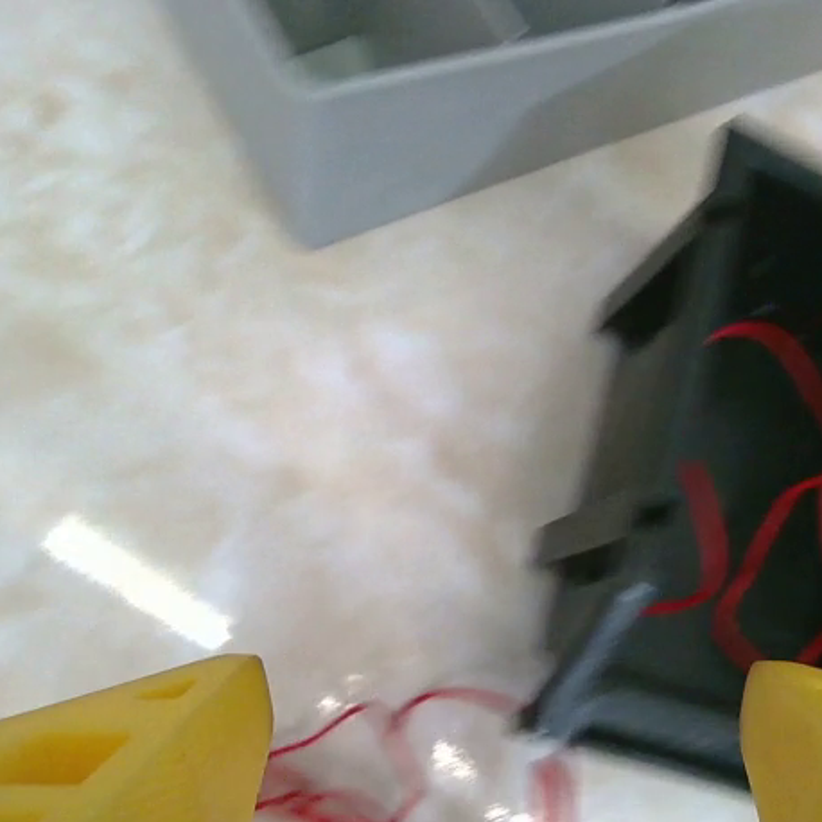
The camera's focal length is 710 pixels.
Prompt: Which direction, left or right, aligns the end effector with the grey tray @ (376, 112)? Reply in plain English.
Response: In this image, the grey tray @ (376, 112) sits on the gripper's left.

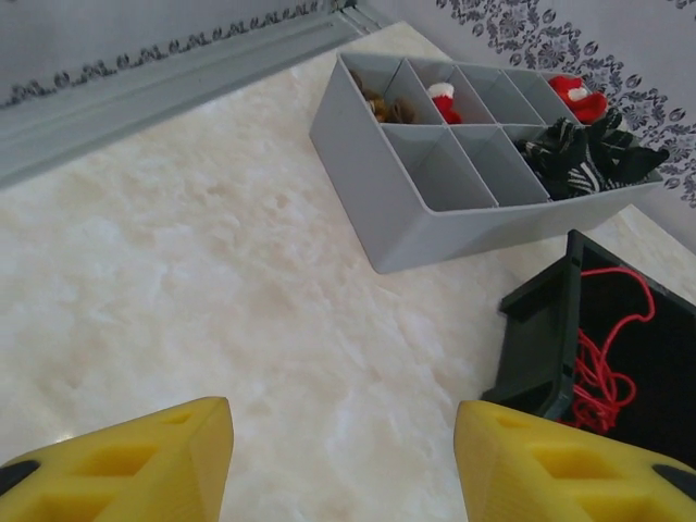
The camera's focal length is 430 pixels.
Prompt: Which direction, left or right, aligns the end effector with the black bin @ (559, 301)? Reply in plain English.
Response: In this image, the black bin @ (559, 301) sits on the gripper's right.

